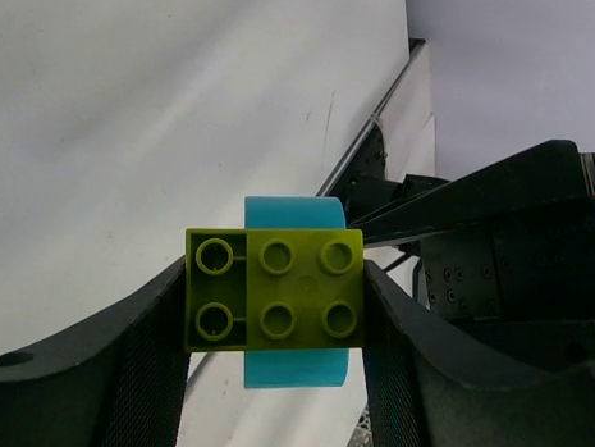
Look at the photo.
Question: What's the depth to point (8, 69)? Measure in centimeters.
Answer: It's about 24.1cm away.

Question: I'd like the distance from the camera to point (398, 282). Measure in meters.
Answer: I'd say 0.917m.

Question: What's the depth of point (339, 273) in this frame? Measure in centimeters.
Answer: The depth is 13.1cm.

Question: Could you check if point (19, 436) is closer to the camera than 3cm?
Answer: No.

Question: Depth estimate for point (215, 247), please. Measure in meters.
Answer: That's 0.133m.

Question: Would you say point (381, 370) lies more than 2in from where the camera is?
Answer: Yes.

